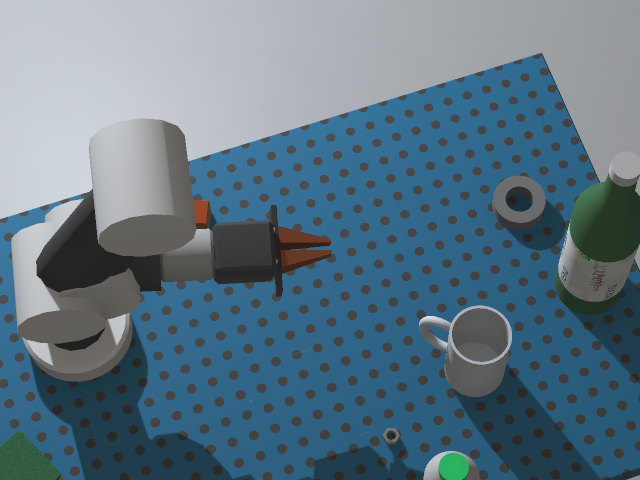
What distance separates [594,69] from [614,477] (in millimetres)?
1247

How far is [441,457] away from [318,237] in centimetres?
26.3

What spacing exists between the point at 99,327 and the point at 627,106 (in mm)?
1400

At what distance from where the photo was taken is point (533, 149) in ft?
6.413

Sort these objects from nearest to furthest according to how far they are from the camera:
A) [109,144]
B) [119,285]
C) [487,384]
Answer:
[109,144] → [119,285] → [487,384]

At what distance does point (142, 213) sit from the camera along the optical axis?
1510mm

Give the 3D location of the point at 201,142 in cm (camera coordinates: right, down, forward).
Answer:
(-20.3, -16.7, 286.1)

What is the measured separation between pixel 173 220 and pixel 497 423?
1.611 feet

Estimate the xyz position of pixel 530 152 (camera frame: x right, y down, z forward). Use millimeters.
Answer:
(247, -103, 1953)

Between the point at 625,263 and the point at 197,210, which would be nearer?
the point at 625,263

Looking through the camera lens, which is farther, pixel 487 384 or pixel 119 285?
pixel 487 384

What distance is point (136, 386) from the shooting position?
1.848m

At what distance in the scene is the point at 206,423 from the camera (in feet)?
5.999

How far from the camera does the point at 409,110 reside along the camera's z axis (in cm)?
197.9

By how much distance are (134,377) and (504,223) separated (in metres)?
0.455

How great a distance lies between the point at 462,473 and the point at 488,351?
219mm

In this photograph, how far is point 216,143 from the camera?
112.57 inches

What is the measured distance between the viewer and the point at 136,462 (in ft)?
5.946

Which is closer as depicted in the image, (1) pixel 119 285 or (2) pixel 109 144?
(2) pixel 109 144

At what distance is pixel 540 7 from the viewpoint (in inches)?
116.29

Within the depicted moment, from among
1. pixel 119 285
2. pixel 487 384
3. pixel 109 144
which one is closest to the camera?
pixel 109 144

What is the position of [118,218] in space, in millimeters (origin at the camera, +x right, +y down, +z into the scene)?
(-183, -20, 1515)

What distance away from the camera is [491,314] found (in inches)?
69.67
